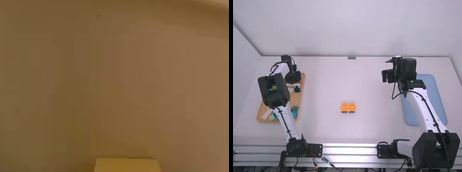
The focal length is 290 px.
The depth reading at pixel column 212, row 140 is 86 mm.
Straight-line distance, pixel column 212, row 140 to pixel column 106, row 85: 35 mm.
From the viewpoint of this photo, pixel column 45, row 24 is 81 mm away.
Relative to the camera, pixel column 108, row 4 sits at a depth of 80 mm.
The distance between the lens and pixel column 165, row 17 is 81 mm.
